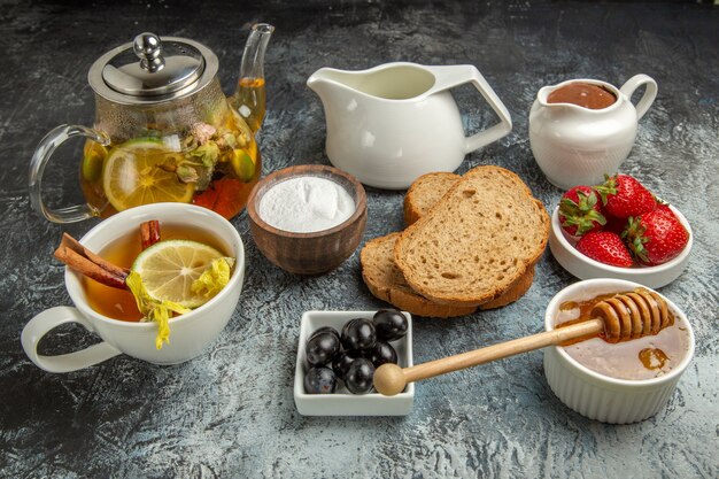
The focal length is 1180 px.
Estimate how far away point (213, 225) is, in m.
0.714
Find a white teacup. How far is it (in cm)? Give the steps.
Pixel: (130, 332)
Endpoints: (33, 362), (240, 242)
Apparent size = √((240 - 33)² + (362 - 242)²) = 239 px
Real size ≈ 13.6 cm
Depth = focal length × real size / apparent size = 1180 × 13.6 / 239 = 67.1 cm
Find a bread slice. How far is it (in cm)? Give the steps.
Pixel: (474, 239)
Endpoints: (410, 286), (533, 198)
Apparent size = √((533 - 410)² + (286 - 198)²) = 151 px
Real size ≈ 9.5 cm
Depth = focal length × real size / apparent size = 1180 × 9.5 / 151 = 74.2 cm
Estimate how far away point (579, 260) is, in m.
0.743
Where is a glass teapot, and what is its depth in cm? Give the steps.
Pixel: (164, 129)
Endpoints: (31, 195), (263, 80)
Apparent size = √((263 - 31)² + (195 - 80)²) = 259 px
Real size ≈ 16.4 cm
Depth = focal length × real size / apparent size = 1180 × 16.4 / 259 = 74.7 cm
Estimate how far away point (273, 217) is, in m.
0.737
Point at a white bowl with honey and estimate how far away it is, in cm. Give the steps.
Pixel: (617, 363)
Endpoints: (544, 325), (675, 386)
Apparent size = √((675 - 544)² + (386 - 325)²) = 145 px
Real size ≈ 8.1 cm
Depth = focal length × real size / apparent size = 1180 × 8.1 / 145 = 65.9 cm
